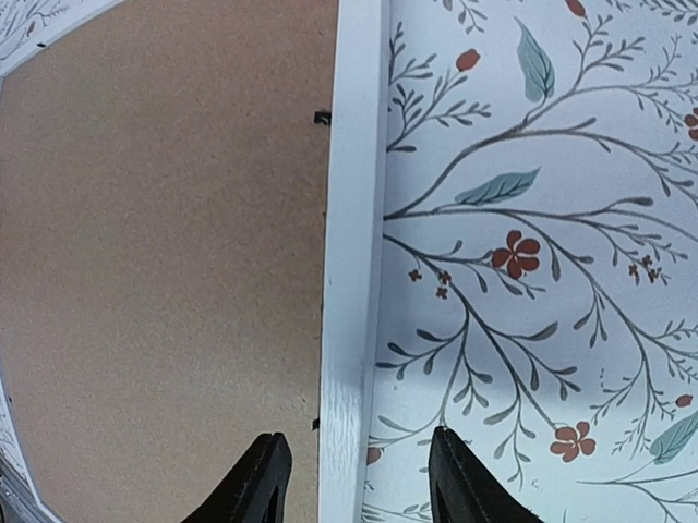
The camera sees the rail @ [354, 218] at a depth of 0.11 m.
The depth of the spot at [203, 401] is 0.14 m.
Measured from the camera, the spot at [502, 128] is 0.11 m away.
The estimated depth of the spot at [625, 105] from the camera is 0.10 m.
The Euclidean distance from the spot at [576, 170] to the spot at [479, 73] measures 0.05 m.
